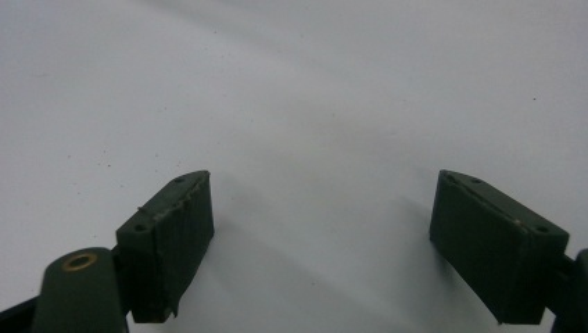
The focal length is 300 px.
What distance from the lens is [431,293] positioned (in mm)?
99

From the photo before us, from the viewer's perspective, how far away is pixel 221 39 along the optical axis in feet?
0.508

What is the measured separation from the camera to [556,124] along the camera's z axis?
0.428 feet

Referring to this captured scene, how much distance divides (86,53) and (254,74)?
3.44 inches

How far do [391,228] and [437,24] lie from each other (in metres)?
0.119

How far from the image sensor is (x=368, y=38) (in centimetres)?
15.5

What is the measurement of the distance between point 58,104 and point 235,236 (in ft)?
0.343

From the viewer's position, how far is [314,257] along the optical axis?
0.104 metres

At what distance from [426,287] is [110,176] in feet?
0.406

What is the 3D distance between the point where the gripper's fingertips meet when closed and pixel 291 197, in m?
0.011

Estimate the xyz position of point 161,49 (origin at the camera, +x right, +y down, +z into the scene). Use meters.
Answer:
(-0.067, -0.059, 0.152)

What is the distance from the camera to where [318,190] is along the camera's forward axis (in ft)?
0.378

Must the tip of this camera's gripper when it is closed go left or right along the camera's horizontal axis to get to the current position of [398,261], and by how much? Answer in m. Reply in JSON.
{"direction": "right", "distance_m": 0.027}

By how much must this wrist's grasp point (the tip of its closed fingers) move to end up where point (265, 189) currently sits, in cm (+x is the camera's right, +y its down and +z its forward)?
(-2.0, 0.2, 0.4)

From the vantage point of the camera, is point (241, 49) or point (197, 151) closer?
point (197, 151)

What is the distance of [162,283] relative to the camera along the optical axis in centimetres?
6.4

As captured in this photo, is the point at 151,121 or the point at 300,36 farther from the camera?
the point at 300,36

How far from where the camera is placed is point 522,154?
123mm

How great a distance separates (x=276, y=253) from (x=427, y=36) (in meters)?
0.133

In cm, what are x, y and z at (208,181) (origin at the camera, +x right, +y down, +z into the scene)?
(-2.5, 0.4, 8.9)

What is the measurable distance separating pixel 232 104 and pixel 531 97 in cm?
13.6

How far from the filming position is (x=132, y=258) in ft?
0.203

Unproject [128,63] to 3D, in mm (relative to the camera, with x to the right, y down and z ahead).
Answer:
(-81, -51, 148)

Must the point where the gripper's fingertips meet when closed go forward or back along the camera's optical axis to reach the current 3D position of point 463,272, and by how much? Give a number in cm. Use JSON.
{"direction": "back", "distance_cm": 3.6}
